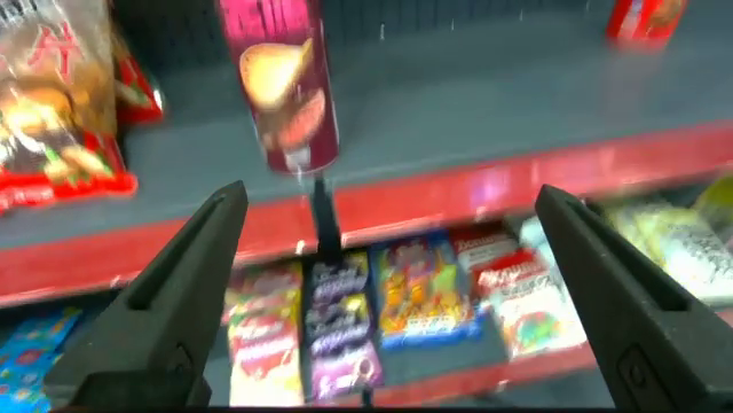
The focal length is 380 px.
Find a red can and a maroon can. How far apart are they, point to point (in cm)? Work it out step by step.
Red can: pixel (645, 18), depth ≈ 41.1 cm
Maroon can: pixel (273, 28), depth ≈ 23.0 cm
Difference in the image plane ≈ 37.7 cm
Depth difference = 41.1 - 23.0 = 18.1 cm
Total distance = √(difference in the image plane² + depth difference²) = √(37.7² + 18.1²) = 41.8 cm
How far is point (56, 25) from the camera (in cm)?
31.9
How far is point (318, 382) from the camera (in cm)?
59.1
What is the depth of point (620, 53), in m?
0.412
